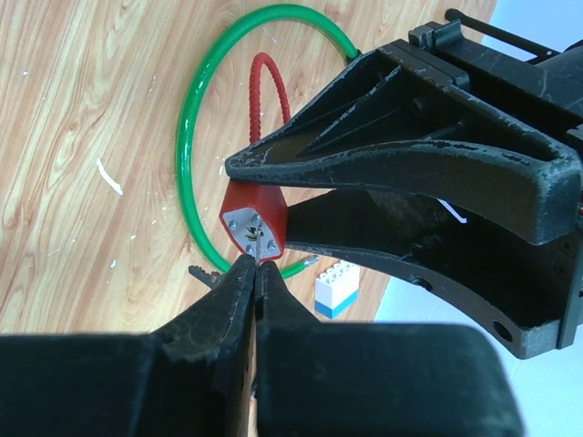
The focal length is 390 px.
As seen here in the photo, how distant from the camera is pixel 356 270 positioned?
575 millimetres

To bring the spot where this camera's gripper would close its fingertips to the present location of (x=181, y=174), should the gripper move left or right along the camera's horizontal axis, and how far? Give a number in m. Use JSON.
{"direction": "left", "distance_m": 0.079}

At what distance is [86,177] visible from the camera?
0.271m

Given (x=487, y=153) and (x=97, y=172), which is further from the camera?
(x=97, y=172)

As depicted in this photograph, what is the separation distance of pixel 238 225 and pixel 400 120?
73mm

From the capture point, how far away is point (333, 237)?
6.67 inches

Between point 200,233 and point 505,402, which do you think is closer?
point 505,402

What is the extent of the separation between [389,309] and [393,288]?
0.041 metres

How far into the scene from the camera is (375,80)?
6.26 inches

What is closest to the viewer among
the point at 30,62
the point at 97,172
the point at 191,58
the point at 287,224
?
the point at 287,224

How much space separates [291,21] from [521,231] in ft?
1.119

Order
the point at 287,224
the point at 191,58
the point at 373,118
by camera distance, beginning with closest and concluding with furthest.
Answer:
1. the point at 373,118
2. the point at 287,224
3. the point at 191,58

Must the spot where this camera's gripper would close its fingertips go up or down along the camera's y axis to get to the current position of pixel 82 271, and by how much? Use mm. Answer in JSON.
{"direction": "down", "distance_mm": 23}

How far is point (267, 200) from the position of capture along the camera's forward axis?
161mm

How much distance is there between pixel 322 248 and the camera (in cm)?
16.9

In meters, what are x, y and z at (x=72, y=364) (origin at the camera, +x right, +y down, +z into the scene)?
(-0.018, 0.012, 0.031)

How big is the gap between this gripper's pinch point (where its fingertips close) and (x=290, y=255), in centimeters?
34.1

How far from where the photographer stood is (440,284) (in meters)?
0.145

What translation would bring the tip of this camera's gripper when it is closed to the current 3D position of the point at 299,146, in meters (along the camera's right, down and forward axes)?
(0.016, -0.046, 0.006)

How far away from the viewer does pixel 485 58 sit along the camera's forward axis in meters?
0.128

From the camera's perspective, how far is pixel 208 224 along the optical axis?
1.218ft

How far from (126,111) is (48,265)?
0.124 m

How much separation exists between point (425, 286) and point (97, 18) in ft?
0.833

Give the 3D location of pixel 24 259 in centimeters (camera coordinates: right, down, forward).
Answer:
(-18.2, 2.8, 25.5)

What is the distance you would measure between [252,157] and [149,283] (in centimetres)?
22.6

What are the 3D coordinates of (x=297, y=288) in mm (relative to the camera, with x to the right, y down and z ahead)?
(7, 93, 526)

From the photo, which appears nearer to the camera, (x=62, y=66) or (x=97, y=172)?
(x=62, y=66)
